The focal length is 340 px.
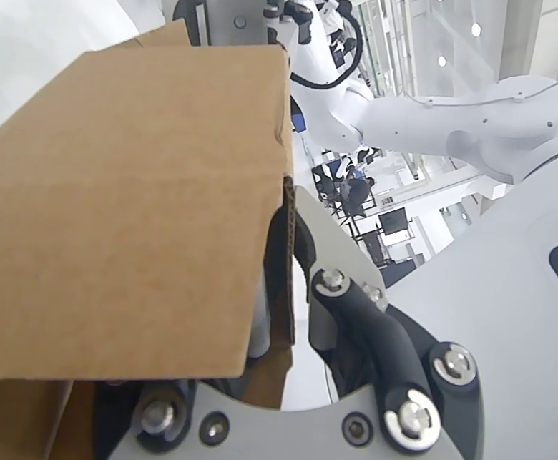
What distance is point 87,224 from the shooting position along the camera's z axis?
0.075m

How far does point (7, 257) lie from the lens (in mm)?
70

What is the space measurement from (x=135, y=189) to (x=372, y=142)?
48.4 centimetres

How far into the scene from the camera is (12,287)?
0.066m

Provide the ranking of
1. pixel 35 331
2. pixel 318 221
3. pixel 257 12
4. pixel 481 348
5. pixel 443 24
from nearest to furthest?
pixel 35 331
pixel 318 221
pixel 257 12
pixel 481 348
pixel 443 24

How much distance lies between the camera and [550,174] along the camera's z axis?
0.309 metres

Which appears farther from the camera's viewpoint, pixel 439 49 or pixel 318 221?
pixel 439 49

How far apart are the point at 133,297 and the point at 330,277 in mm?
50

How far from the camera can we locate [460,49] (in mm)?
5457

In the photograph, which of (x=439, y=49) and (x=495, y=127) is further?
(x=439, y=49)

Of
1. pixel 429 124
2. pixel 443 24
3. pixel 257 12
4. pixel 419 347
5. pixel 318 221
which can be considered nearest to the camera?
pixel 419 347

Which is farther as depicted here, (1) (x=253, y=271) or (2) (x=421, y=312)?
(2) (x=421, y=312)

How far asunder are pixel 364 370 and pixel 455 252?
338 mm

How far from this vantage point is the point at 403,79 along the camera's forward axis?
19.613 feet

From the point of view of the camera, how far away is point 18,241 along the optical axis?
7.3cm

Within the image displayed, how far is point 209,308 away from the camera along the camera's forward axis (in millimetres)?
64

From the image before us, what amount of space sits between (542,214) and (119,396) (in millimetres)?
355

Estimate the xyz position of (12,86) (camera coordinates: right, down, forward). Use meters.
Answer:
(-0.239, -0.126, 0.287)

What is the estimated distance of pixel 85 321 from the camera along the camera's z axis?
0.205 feet

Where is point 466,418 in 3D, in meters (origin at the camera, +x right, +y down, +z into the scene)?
(0.036, 0.036, 0.068)

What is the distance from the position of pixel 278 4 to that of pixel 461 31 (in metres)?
6.672

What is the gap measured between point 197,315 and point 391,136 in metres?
0.490

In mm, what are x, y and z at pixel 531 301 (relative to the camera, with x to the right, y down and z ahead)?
(213, 61, 286)
